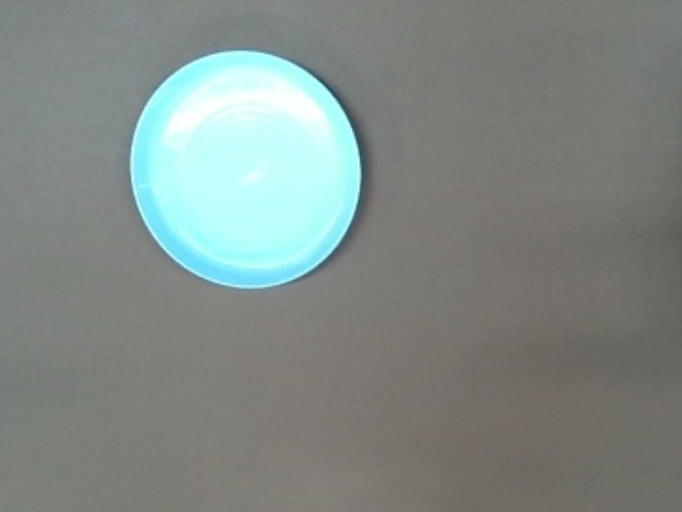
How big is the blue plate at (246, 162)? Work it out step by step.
Physical span: about 18.4 cm
Edges: (246, 51), (246, 287)
Span in pixels = 287 - 51 = 236 px
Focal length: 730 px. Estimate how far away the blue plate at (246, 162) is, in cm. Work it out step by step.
Distance = focal length * physical span / span in pixels = 730 * 18.4 / 236 = 56.9 cm
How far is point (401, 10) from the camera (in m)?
0.557
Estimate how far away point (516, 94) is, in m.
0.567
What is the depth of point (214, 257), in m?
0.601
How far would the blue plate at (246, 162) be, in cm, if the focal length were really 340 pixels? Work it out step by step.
Distance = focal length * physical span / span in pixels = 340 * 18.4 / 236 = 26.5 cm
